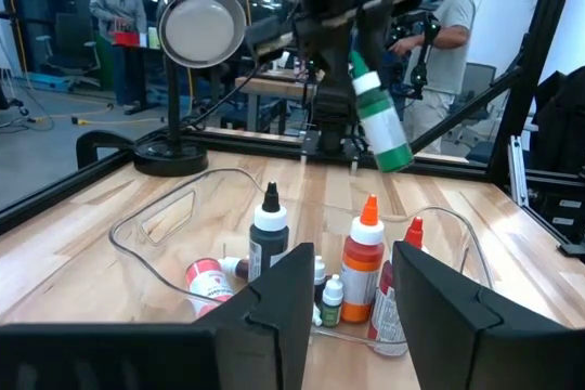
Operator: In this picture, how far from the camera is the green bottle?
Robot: 333 mm.
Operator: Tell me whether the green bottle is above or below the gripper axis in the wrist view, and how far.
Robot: Up by 27 mm.
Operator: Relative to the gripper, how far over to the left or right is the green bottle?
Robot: Right by 40 mm.
